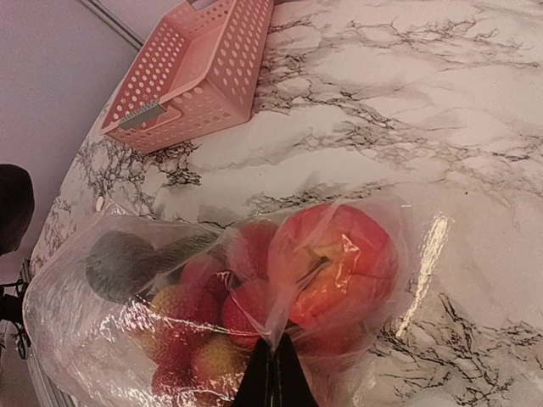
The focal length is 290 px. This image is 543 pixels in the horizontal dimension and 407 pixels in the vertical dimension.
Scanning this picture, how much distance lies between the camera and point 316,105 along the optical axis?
271 mm

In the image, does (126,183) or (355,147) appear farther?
(126,183)

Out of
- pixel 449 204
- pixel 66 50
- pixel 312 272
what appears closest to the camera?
pixel 312 272

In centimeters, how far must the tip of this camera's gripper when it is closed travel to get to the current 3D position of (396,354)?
11.1

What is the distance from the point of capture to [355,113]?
0.800ft

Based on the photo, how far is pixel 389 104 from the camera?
0.748ft

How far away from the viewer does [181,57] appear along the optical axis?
1.589ft

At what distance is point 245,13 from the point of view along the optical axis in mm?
318

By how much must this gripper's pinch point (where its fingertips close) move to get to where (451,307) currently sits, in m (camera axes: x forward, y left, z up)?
(0.054, -0.115, -0.014)

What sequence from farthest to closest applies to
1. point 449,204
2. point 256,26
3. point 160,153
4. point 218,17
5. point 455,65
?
1. point 218,17
2. point 160,153
3. point 256,26
4. point 455,65
5. point 449,204

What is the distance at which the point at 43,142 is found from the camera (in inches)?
24.80

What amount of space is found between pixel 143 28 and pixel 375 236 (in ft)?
2.79

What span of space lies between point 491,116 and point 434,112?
0.05 metres

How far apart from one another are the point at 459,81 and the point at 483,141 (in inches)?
2.49

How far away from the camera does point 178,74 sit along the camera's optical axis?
1.534 ft

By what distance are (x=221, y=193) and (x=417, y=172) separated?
0.18 meters

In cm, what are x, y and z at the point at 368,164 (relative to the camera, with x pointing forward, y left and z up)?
(21.8, -8.2, 2.8)

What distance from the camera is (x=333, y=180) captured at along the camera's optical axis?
230 mm

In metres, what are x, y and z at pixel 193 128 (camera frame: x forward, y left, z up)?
(0.334, 0.085, 0.086)

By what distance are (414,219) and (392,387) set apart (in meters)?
0.11

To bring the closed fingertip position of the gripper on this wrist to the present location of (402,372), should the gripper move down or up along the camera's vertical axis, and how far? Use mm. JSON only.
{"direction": "down", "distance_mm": 55}

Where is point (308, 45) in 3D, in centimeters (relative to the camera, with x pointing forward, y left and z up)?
(31.7, -5.3, 18.8)

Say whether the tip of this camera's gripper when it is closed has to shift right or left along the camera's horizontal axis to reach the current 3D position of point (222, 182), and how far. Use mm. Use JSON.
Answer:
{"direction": "left", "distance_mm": 44}

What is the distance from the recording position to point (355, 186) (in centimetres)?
21.7

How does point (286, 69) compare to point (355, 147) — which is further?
point (286, 69)

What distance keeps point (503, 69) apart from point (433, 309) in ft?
0.69

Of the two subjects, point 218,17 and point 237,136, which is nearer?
point 237,136
